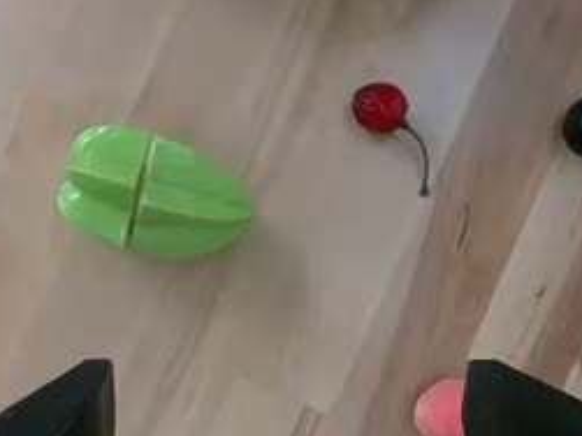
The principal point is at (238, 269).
> Taking the camera as the origin, where is the pink ball? Express it as x, y, z in cm along x right, y down, z forward.
8.4, 5.5, 30.8
> Report x, y, z in cm for the red cherry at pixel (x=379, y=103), relative to the camera, with axes x right, y down, z forward.
6.0, -7.0, 31.7
